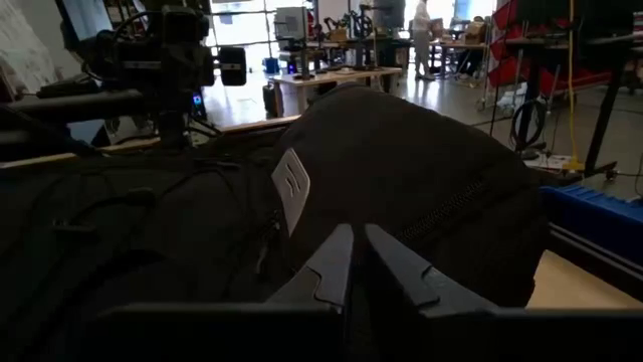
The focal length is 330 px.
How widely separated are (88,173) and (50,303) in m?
0.336

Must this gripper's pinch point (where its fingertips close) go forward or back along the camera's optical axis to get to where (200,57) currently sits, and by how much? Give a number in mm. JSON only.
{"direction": "forward", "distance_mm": 406}

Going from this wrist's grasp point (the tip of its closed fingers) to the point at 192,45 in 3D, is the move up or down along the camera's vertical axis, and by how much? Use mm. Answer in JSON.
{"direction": "up", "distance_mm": 232}

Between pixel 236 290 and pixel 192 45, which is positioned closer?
pixel 236 290

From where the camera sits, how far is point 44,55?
2.570 meters

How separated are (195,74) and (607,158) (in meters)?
3.209

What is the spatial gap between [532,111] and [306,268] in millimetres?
3148

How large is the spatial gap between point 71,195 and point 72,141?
170 millimetres

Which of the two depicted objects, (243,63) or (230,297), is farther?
(243,63)

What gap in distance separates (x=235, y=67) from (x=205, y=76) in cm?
5.3

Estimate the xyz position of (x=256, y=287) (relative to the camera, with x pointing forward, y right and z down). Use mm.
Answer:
(311, -63, 100)

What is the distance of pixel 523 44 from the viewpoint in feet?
7.465

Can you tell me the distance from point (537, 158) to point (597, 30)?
935 mm

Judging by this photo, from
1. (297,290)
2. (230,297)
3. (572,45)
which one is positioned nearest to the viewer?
(297,290)

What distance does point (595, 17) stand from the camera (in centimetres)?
184.5

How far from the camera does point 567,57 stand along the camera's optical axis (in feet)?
6.736

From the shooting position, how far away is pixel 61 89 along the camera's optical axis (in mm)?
1010

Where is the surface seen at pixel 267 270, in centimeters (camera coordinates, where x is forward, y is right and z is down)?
(32.8, -5.5, 8.9)

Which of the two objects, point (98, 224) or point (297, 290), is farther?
point (98, 224)

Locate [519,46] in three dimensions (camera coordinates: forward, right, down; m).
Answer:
(2.330, 1.424, -0.977)

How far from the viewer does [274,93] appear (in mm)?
3449

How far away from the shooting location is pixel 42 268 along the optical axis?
0.347 m

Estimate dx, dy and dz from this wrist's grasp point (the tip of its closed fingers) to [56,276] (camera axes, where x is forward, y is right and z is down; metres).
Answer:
(0.228, -0.288, 0.079)

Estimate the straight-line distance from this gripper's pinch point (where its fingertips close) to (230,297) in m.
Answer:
0.230

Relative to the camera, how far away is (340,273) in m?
0.071

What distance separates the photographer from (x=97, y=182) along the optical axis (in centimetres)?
53.9

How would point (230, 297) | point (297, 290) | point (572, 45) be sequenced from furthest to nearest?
point (572, 45) → point (230, 297) → point (297, 290)
